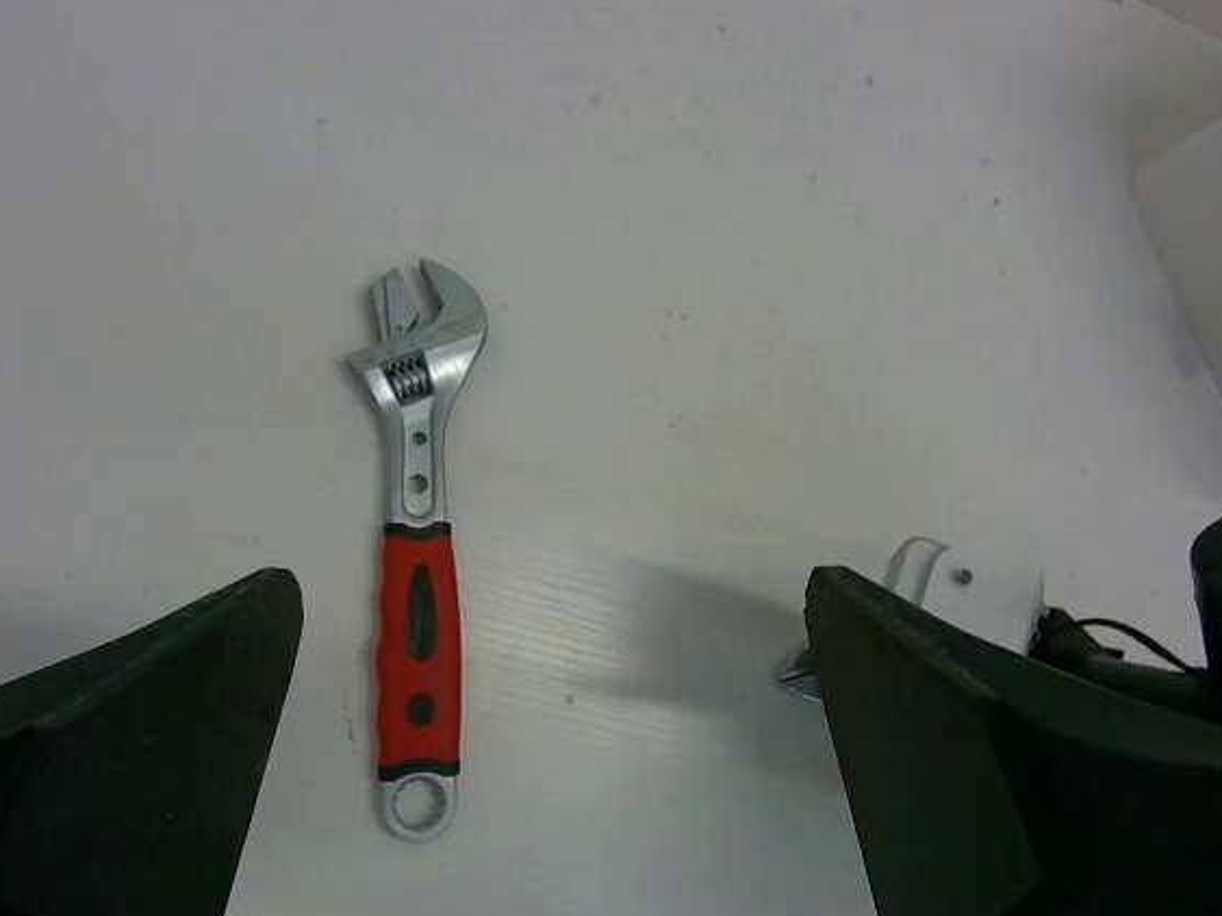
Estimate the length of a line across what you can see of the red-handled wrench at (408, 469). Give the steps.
Actual size ≈ 24.9 cm
Edges: (387, 826), (421, 263)
Size in the image = √((421 − 387)² + (826 − 263)²) = 564 px
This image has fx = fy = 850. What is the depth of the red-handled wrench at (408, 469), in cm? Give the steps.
Distance from the camera = focal length × actual size ÷ size in the image = 850 × 24.9 ÷ 564 = 37.5 cm
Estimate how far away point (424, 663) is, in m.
0.354
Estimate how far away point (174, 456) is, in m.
0.355
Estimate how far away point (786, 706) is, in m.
0.412
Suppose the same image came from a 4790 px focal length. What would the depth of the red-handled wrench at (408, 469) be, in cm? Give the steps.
Distance from the camera = focal length × actual size ÷ size in the image = 4790 × 24.9 ÷ 564 = 211.5 cm
